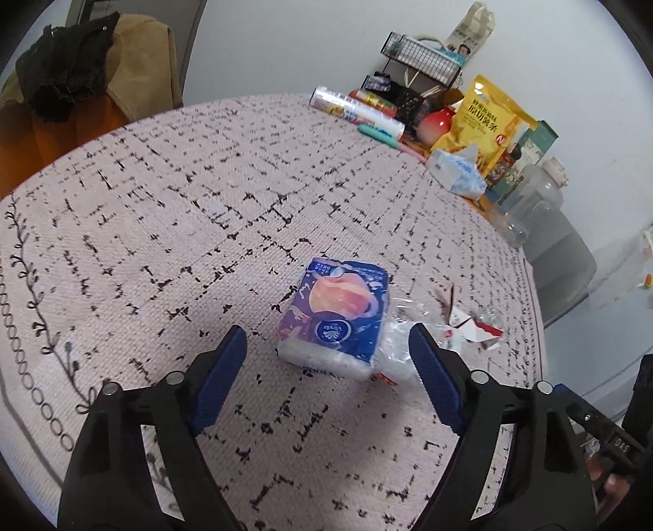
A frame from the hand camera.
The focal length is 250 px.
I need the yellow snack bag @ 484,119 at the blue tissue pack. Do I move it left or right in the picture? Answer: left
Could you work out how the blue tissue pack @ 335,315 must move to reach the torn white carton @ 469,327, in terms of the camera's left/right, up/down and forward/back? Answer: 137 mm right, 34 mm down and 73 mm forward
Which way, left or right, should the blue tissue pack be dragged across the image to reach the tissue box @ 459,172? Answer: right
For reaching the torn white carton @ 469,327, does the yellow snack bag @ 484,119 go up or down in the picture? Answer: down
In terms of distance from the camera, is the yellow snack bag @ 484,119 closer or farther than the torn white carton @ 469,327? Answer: farther
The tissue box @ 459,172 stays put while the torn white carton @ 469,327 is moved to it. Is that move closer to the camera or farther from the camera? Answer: farther
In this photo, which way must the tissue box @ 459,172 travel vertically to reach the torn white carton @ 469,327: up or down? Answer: down
